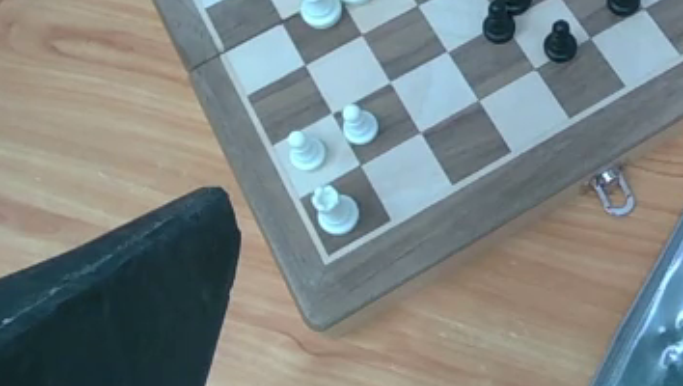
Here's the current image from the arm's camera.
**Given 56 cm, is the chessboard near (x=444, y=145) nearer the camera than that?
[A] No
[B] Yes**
[B] Yes

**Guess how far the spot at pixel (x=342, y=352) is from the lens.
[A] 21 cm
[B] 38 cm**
[B] 38 cm

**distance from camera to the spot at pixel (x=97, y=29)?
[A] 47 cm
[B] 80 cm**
[A] 47 cm

